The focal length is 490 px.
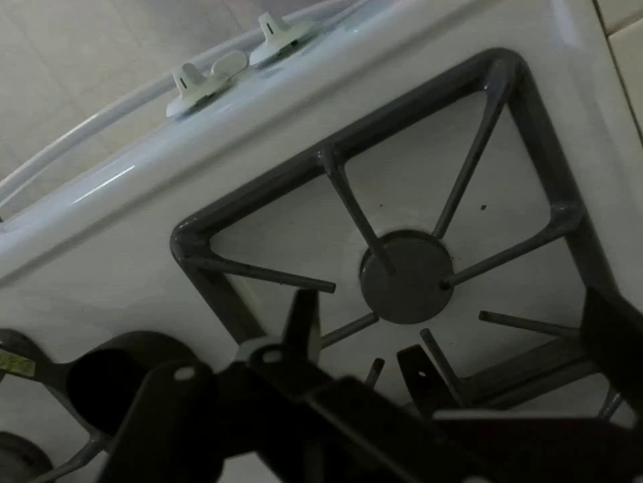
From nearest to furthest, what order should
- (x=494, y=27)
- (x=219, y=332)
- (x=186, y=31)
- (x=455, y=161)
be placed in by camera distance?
(x=494, y=27) → (x=455, y=161) → (x=219, y=332) → (x=186, y=31)

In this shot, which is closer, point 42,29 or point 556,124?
point 556,124

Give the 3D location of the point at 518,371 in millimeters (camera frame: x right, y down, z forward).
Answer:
(154, 102, 372)

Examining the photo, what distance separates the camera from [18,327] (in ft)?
1.31

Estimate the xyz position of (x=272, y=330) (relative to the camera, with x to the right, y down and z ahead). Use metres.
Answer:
(-0.038, 0.069, 0.387)

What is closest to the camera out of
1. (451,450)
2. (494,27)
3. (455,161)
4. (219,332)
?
(451,450)

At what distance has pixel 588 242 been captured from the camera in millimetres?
324

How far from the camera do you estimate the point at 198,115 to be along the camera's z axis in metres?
0.34

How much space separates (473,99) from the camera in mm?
303

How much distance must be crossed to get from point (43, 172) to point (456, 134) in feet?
1.38

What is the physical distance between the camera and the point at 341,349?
389mm

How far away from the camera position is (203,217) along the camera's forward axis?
0.34 metres

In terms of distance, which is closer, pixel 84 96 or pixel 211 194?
pixel 211 194

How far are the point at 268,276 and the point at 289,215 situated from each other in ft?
0.17

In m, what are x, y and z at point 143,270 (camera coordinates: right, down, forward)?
(-0.129, 0.021, 0.369)

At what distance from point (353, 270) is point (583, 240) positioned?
16.3cm

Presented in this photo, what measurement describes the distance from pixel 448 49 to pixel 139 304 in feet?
0.93

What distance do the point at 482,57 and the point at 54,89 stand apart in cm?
124.2

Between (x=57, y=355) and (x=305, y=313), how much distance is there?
1.126 ft

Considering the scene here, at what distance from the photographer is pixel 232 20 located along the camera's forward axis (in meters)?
1.16

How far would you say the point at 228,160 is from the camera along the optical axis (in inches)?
12.69

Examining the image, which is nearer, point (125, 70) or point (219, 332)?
point (219, 332)

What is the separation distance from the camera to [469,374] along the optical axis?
38.8 centimetres
